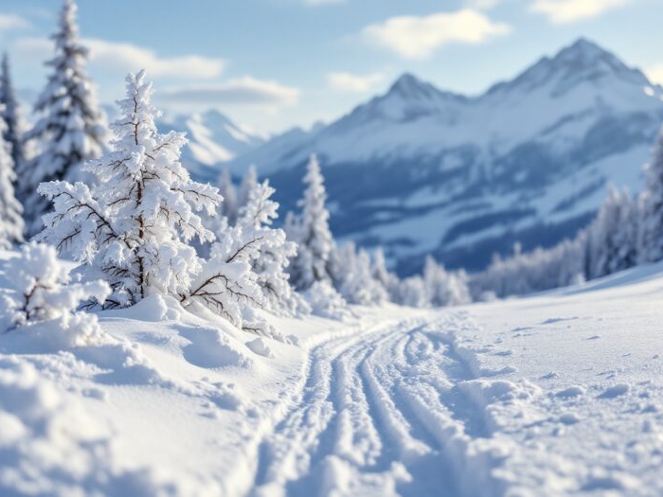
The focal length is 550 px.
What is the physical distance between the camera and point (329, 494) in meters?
4.42

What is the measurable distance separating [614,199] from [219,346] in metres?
63.2

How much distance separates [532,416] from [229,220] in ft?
143

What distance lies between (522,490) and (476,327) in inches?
531

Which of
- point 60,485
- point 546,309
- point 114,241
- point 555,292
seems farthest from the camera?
point 555,292

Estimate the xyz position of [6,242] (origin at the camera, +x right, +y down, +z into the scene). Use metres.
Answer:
(-14.61, -0.25, 24.90)

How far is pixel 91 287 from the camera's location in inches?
254

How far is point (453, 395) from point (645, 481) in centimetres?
356

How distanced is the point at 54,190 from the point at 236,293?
3763 mm

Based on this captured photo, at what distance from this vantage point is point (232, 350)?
329 inches

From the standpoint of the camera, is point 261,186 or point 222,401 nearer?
point 222,401

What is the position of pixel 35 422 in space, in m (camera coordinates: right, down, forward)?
(-2.11, 1.24, 3.95)

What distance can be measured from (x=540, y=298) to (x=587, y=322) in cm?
2305

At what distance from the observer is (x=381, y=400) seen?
24.1 feet

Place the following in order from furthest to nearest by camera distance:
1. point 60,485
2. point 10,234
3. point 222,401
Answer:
point 10,234, point 222,401, point 60,485

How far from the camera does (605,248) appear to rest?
5986 cm

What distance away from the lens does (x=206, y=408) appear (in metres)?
6.16

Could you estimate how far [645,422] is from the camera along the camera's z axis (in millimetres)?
5137

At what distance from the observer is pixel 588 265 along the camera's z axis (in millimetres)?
71069

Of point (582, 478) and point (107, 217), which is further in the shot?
point (107, 217)

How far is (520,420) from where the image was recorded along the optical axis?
580 cm

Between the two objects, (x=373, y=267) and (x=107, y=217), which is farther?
(x=373, y=267)

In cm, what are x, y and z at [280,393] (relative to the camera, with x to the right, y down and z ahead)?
(-71, 204, 771)
